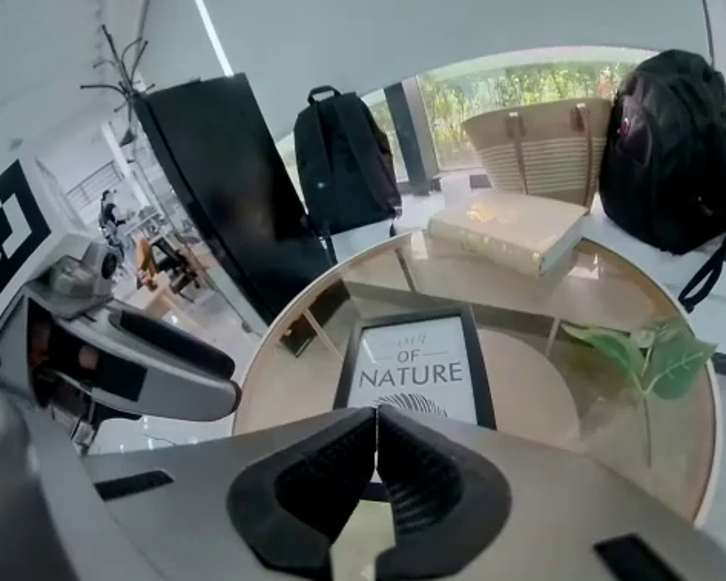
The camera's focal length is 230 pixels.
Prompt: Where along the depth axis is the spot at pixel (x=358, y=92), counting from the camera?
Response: About 27.6 in.

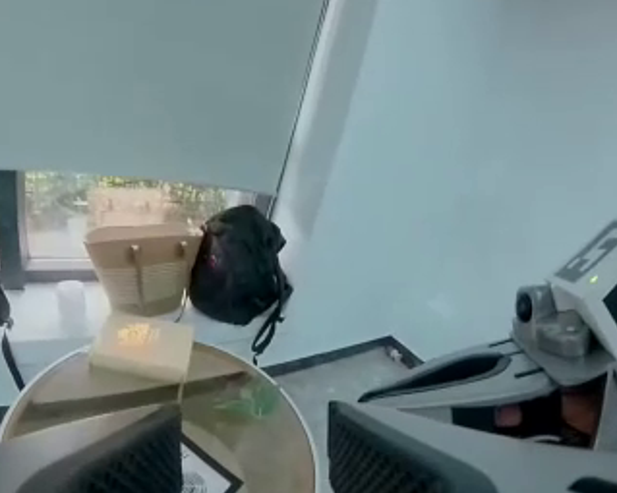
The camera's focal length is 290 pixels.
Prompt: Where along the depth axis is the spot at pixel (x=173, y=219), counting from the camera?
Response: About 51.7 in.

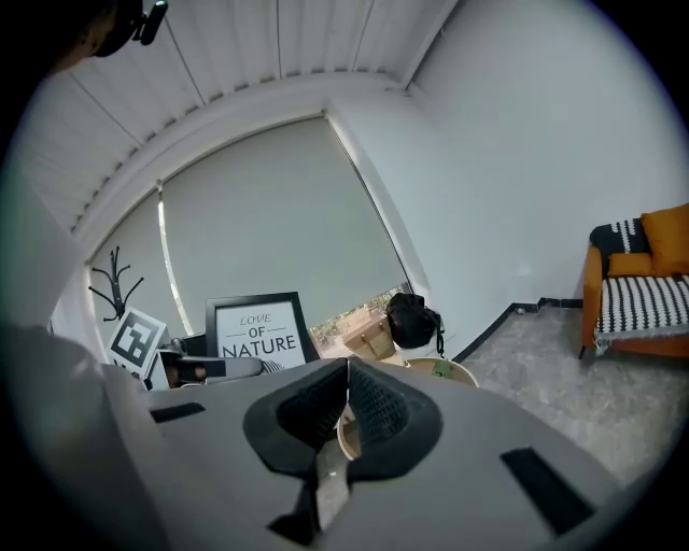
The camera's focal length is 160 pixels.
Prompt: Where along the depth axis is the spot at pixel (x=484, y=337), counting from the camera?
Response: About 48.0 in.

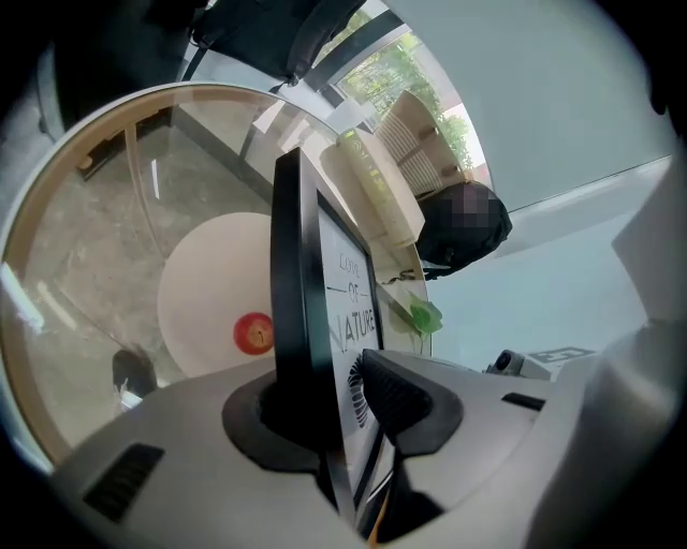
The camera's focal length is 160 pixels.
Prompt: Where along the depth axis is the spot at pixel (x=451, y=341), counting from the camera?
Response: About 53.8 in.

